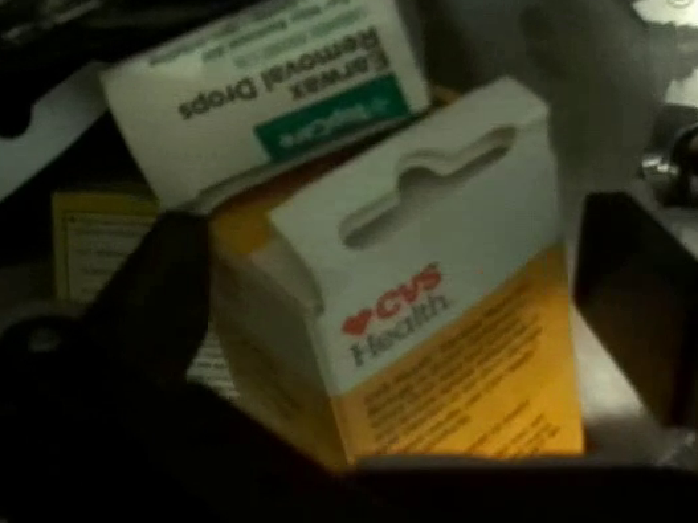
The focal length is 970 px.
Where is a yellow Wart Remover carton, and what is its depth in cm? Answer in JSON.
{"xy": [394, 305], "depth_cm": 13.3}
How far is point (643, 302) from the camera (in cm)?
14.0
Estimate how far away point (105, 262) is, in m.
0.135
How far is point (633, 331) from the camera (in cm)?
14.4
